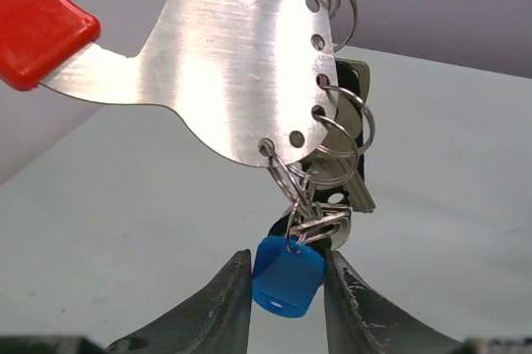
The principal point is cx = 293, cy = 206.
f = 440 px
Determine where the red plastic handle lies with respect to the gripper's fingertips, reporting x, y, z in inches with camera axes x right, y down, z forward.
[-1.9, -2.0, -2.8]

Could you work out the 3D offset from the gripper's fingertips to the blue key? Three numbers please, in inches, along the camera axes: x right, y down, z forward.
[0.0, 0.1, -0.5]

